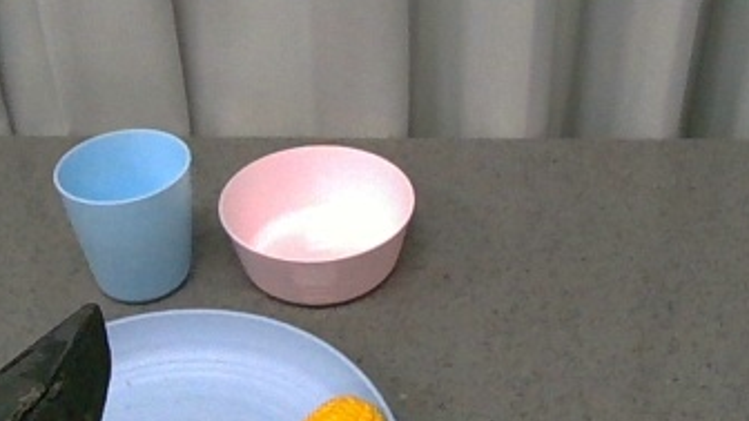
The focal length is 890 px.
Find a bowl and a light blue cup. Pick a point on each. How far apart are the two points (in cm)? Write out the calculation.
Bowl: at (317, 217), depth ≈ 60.5 cm
Light blue cup: at (143, 268), depth ≈ 52.5 cm
Offset across the image ≈ 10.0 cm
Depth offset = 60.5 - 52.5 = 8.0 cm
Straight-line distance = √(offset across the image² + depth offset²) = √(10.0² + 8.0²) = 12.8 cm
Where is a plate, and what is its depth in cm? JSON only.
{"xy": [212, 386], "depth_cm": 47.1}
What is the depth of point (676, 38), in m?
0.666
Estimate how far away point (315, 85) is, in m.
0.688
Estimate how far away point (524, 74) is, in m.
0.683
